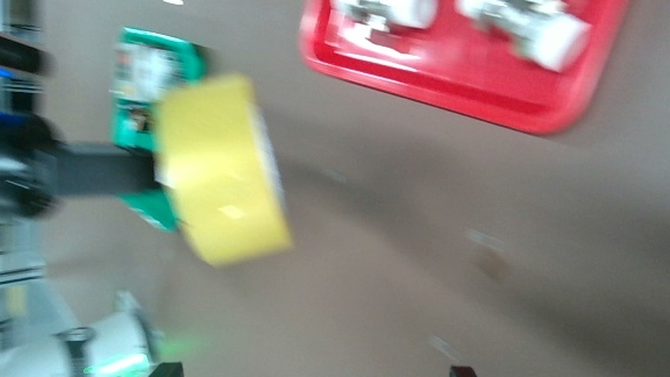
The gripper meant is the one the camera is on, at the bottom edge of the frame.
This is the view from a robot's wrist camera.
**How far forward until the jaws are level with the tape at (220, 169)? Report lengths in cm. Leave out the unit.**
8.6

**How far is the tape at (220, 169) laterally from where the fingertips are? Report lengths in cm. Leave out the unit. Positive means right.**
-5.8

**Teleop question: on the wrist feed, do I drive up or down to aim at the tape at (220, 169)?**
up

